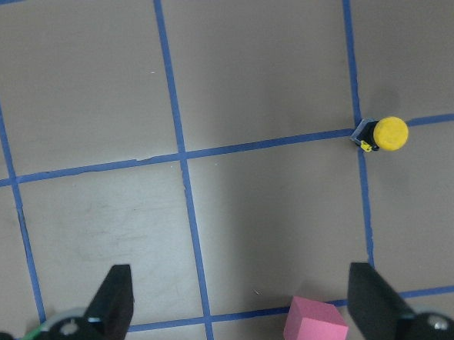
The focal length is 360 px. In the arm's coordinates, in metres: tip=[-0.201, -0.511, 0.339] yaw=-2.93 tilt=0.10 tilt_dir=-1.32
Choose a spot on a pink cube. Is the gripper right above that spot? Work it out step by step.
Pink cube: pixel (316, 328)
Spot straight below the gripper: (229, 186)
Offset right in the picture ~ 0.107 m
Offset up in the picture ~ -0.174 m
Picture right, in the arm's axes = (cos(yaw), sin(yaw)) = (cos(-2.93), sin(-2.93)) = (-0.978, -0.210)
Picture up, in the arm's axes = (-sin(yaw), cos(yaw)) = (0.210, -0.978)
Move = offset right * picture right + offset up * picture up = 0.107 * (-0.978, -0.210) + (-0.174) * (0.210, -0.978) = (-0.141, 0.148) m
Target = tip + move = (-0.201, -0.511) + (-0.141, 0.148) = (-0.342, -0.363) m
Length of the move = sqrt((-0.141)**2 + 0.148**2) = 0.204 m
Lined up (within 0.02 m)? 0.204 >= 0.02, so no
